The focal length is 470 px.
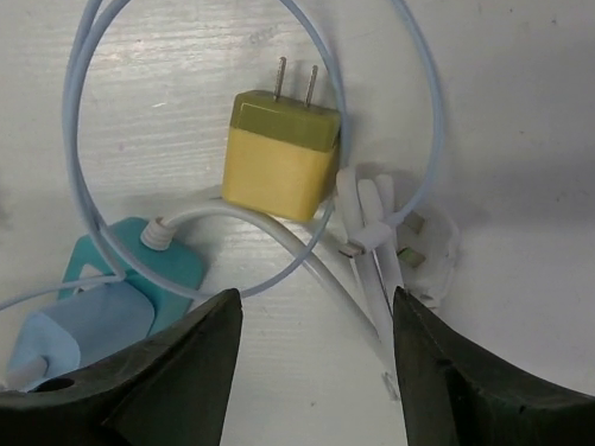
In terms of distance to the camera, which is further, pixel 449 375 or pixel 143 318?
pixel 143 318

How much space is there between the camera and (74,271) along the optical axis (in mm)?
215

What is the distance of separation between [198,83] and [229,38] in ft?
0.08

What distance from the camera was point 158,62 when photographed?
0.21 meters

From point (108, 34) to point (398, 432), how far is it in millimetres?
242

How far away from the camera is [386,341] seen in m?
0.20

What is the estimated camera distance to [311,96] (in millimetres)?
201

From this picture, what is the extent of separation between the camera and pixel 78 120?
8.90 inches

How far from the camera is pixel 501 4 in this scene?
17.5cm

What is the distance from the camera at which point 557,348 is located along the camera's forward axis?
21.4cm

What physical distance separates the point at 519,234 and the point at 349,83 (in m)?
0.10

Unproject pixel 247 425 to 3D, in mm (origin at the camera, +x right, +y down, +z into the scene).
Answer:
(-29, 117, 266)

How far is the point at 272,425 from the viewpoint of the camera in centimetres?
26.3

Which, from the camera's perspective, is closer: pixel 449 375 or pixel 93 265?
pixel 449 375

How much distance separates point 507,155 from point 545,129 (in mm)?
18

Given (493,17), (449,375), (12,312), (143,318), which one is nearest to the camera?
(449,375)

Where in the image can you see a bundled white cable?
(375, 228)

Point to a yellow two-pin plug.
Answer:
(280, 157)

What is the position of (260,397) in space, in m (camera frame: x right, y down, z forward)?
(-0.020, 0.098, 0.258)
